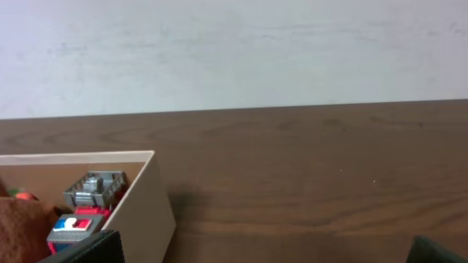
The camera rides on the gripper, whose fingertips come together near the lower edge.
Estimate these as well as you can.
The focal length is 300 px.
What's the remaining forward stroke to the box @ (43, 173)? I need it in centimetres. Roughly is fine.
Answer:
19
Is the brown plush toy inside 20 centimetres of the manipulator's finger tips?
Answer:
no
Where does the box sit laterally compared with the fingertips? I need it in centimetres. Roughly is fine. Count right as positive.
Answer:
-22
